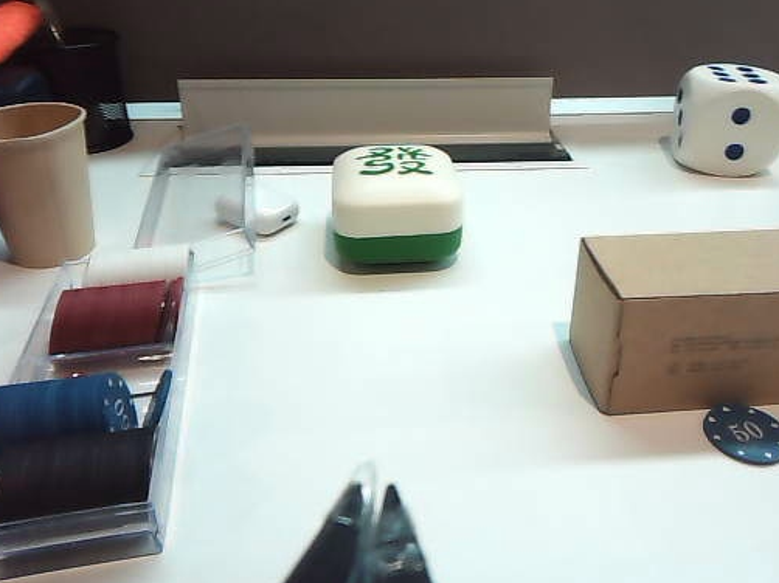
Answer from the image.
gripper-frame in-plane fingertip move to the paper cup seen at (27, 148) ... left 24.3 centimetres; down 8.4 centimetres
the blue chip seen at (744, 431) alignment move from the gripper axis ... right 15.2 centimetres; down 16.5 centimetres
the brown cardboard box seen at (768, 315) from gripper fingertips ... 28.7 centimetres
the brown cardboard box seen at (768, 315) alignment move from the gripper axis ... right 16.1 centimetres; down 11.5 centimetres
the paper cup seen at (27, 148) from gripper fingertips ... 42.0 centimetres
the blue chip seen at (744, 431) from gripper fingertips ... 29.0 centimetres
